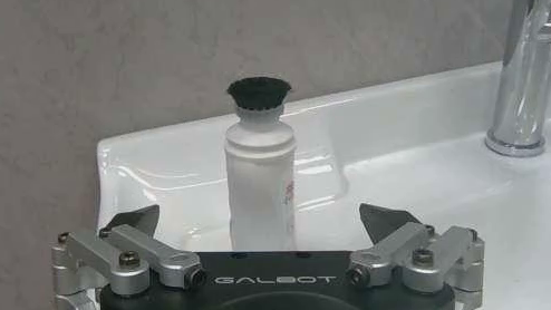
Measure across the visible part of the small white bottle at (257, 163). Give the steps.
Actual size: about 3.6 cm
Endpoints: (226, 163), (293, 163)
Size in the image = 293 - 226 = 67 px
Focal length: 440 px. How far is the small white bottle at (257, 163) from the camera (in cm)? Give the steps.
Distance from the camera = focal length * actual size / size in the image = 440 * 3.6 / 67 = 23.6 cm
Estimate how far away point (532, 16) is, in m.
0.37
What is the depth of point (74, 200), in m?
0.42
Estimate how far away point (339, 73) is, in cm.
43.9
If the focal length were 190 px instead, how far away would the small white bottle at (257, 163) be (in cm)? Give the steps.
Distance from the camera = focal length * actual size / size in the image = 190 * 3.6 / 67 = 10.2 cm
